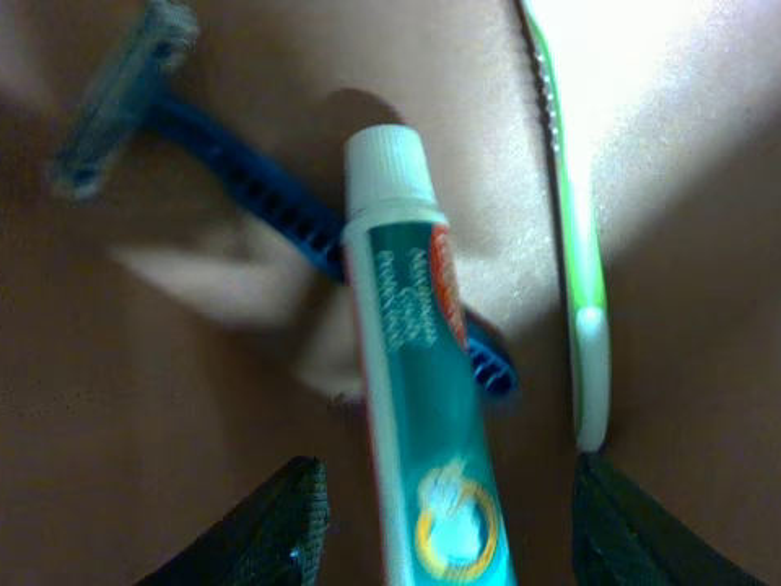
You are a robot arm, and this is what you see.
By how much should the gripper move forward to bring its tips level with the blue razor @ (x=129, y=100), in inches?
~1.5 in

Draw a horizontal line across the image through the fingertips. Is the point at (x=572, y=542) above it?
no

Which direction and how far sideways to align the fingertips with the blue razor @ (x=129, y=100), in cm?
left by 5.9 cm

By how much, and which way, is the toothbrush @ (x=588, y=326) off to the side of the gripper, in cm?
right by 3.8 cm

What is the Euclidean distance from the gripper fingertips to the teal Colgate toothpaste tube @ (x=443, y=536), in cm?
~1.1 cm

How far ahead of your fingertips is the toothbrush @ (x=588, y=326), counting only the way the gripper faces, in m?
~0.042 m

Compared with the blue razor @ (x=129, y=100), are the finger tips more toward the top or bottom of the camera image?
bottom

